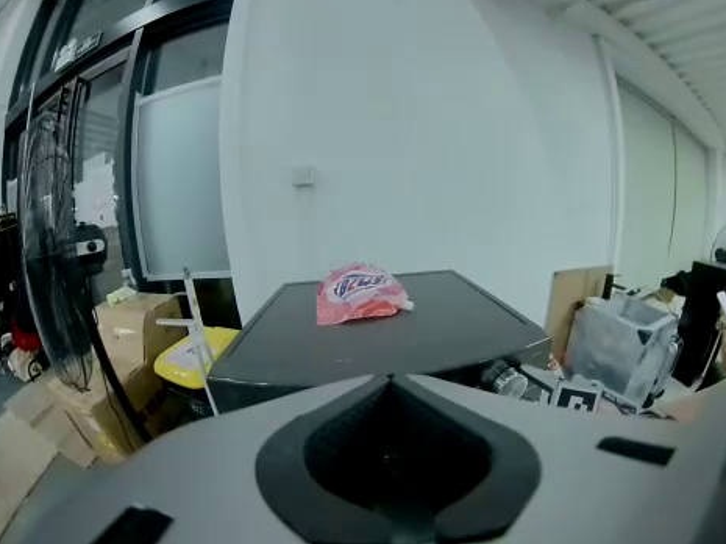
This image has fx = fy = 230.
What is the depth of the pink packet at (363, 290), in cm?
57.9
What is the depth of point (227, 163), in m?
0.868
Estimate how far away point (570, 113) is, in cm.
104.2
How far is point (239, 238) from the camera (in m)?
0.948
